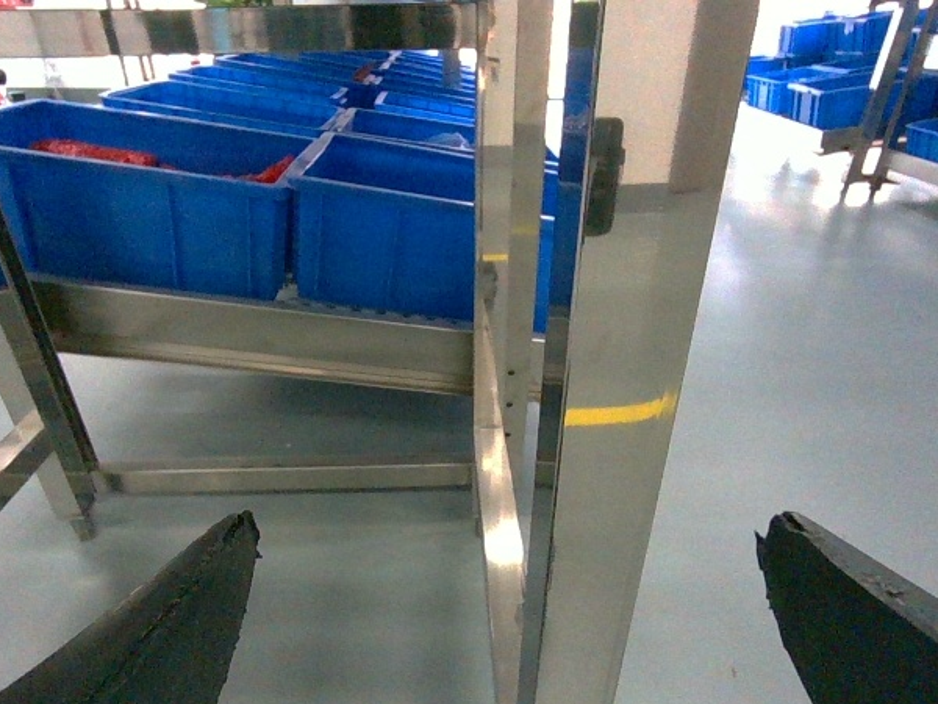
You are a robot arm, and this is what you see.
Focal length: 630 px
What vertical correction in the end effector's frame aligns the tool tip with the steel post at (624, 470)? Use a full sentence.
The gripper's vertical error to the steel post at (624, 470), expressed in its own frame, is 0.056 m down.
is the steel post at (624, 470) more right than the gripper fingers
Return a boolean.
True
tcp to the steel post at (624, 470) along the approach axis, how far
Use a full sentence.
Measured along the approach axis, the fingertips are short of the steel post at (624, 470) by 0.089 m.
